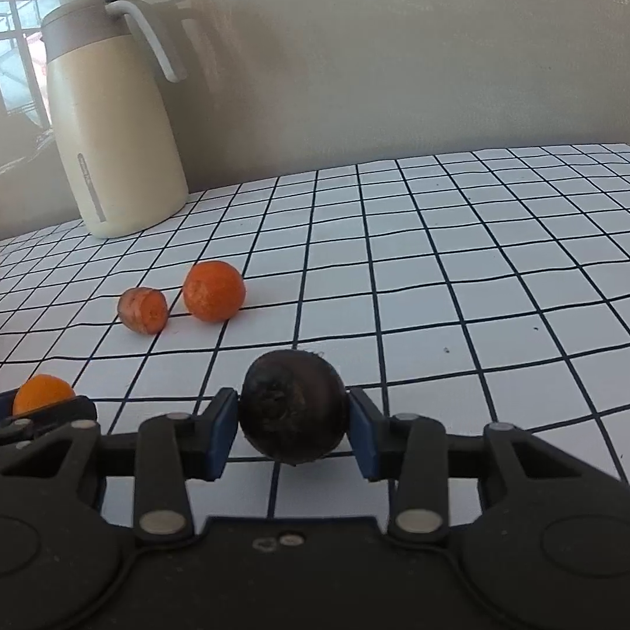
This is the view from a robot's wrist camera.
[request] To stretch a string straight from the camera to one object, which needs the longer string, the jug or the dark purple-brown round fruit at pixel (295,403)?
[reply] The jug
[request] Within the frame, could more equal-width items be lined up side by side to the right of the tangerine at pixel (213,286) than to its left?
[reply] Yes
[request] If you swept your eyes up from the bottom edge of the picture, which of the dark purple-brown round fruit at pixel (295,403) or the tangerine at pixel (213,286) would you come to first?
[reply] The dark purple-brown round fruit
[request] If I poke the right side of the jug, as seen in the image, does it move closer to the tangerine at pixel (213,286)?
[reply] No
[request] Splitting the image with a vertical line between the jug and the dark purple-brown round fruit at pixel (295,403), is the dark purple-brown round fruit at pixel (295,403) in the right or left part?
[reply] Right
[request] If I'm setting the tangerine at pixel (213,286) down, will it need less room than the jug?
[reply] Yes
